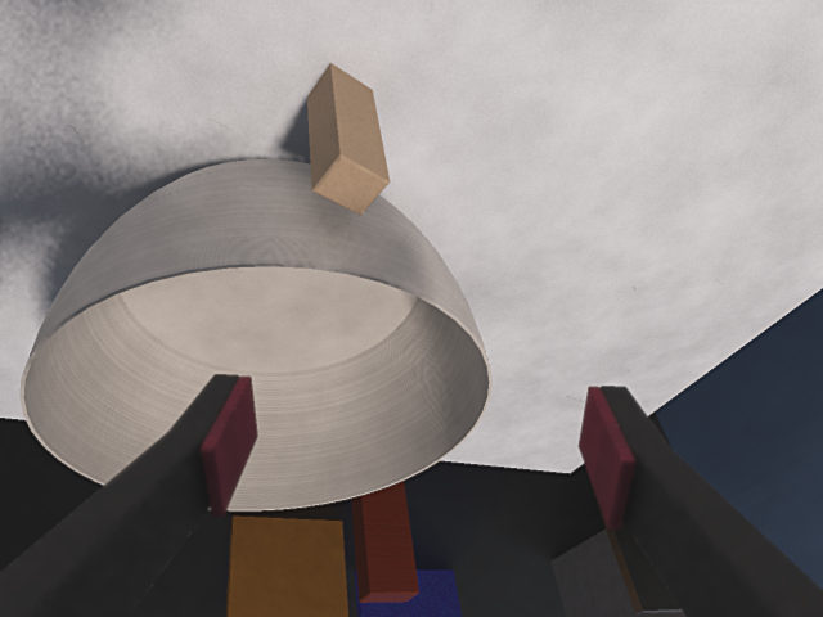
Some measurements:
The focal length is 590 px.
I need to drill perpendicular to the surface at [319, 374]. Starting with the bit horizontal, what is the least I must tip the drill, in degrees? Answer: 26
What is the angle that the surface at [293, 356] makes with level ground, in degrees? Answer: 0
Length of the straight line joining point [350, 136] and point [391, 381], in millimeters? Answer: 176
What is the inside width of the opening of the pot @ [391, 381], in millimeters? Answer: 185
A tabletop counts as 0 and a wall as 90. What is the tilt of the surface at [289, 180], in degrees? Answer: 73
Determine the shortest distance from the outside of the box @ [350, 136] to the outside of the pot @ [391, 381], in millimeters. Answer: 6
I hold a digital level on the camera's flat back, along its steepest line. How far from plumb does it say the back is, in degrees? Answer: 40
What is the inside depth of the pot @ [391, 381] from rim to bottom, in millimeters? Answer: 78
